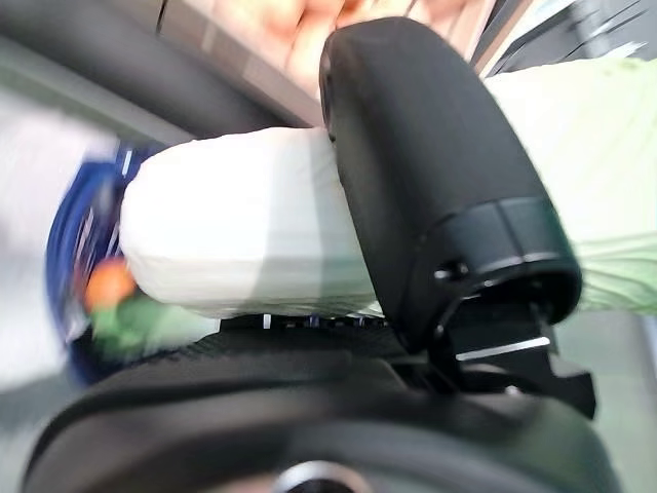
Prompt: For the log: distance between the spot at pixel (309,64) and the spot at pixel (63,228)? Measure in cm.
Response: Around 36.0 centimetres

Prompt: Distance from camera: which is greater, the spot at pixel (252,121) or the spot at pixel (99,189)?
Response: The spot at pixel (252,121)

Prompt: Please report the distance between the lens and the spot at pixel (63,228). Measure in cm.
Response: Around 33.5 centimetres

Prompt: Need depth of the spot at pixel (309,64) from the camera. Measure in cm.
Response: Around 42.8 centimetres

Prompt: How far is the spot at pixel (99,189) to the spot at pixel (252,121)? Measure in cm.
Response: Around 33.0 centimetres

